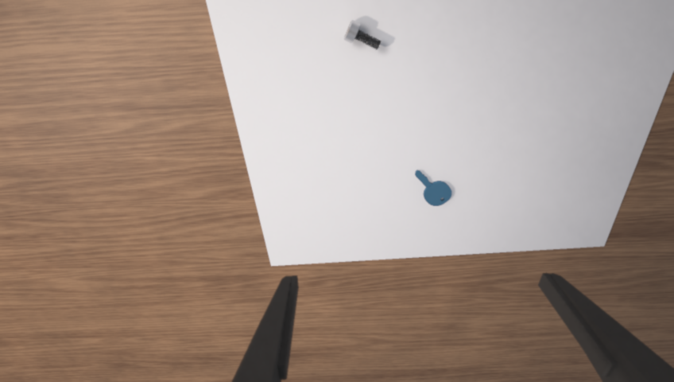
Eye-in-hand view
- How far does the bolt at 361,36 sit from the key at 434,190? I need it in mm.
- 158 mm
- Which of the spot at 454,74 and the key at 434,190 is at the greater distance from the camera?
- the key at 434,190
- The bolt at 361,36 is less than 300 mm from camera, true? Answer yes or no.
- yes
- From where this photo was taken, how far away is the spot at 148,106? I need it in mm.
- 297 mm
